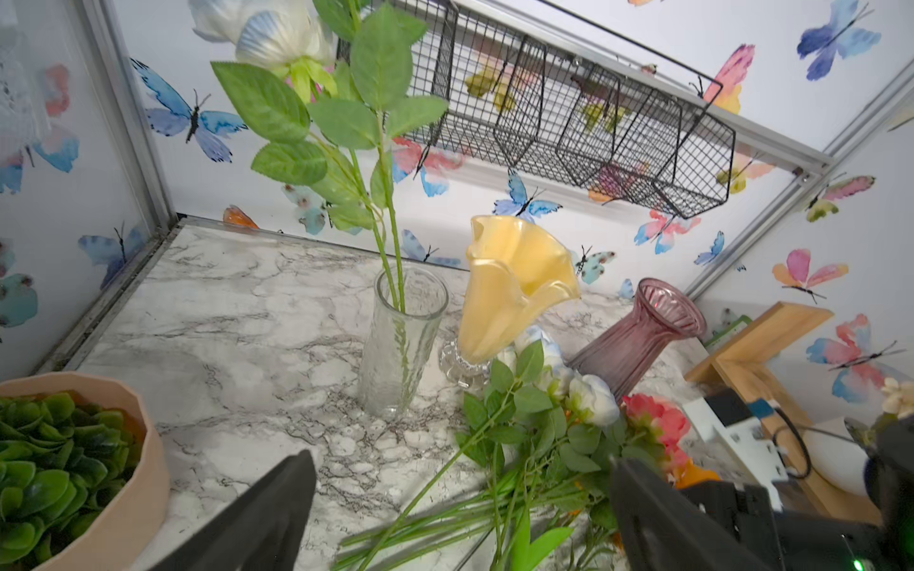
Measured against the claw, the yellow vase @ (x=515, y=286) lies right.
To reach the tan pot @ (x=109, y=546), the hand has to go left.
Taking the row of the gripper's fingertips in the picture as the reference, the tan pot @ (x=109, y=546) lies below it.
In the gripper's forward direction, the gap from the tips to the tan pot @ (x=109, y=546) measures 6.4 centimeters.
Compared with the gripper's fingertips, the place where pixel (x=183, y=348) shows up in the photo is higher.
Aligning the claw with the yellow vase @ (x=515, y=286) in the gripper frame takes 5.7 centimeters right and 5.9 centimeters down.
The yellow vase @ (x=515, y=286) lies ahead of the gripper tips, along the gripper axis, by 23.7 centimeters.
